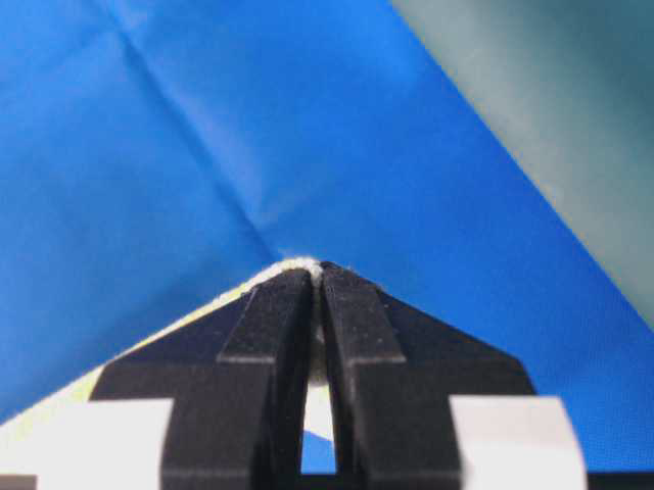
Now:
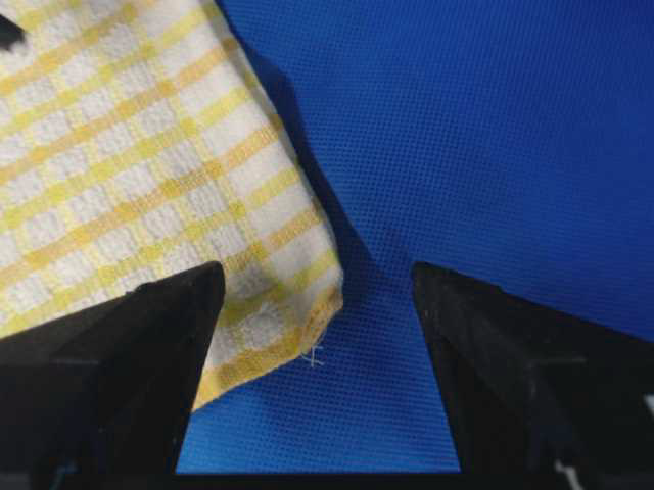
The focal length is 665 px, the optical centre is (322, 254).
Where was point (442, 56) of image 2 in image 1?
[375, 196]
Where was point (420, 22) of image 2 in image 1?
[361, 176]
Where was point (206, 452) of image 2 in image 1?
hidden
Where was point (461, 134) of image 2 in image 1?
[387, 243]
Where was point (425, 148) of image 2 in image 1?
[365, 252]
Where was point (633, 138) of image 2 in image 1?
[492, 243]
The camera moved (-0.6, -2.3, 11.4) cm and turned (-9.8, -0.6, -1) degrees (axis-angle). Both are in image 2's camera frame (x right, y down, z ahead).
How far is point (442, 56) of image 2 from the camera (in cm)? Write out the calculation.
Match in image 1: (375, 196)
Lens distortion: small
Without the rotation = (375, 196) rotated by (9.8, 0.6, 1) degrees = (386, 79)
Shift in x = 386 − 442 = -56 px
Pixels from centre = 386 − 322 = 64 px
Depth = (focal length × move right − pixels from centre × move ahead) ÷ shift = (665 × (-0.6) − 64 × 11.4) ÷ (-56) = (-399 − 729.6) ÷ (-56) = -1128.6 ÷ (-56) = 20.2 cm
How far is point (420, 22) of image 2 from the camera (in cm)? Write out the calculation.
Match in image 1: (361, 176)
Lens distortion: small
Without the rotation = (361, 176) rotated by (9.8, 0.6, 1) degrees = (372, 58)
Shift in x = 372 − 420 = -48 px
Pixels from centre = 372 − 322 = 50 px
Depth = (focal length × move right − pixels from centre × move ahead) ÷ shift = (665 × (-0.6) − 50 × 11.4) ÷ (-48) = (-399 − 570) ÷ (-48) = -969 ÷ (-48) = 20.2 cm
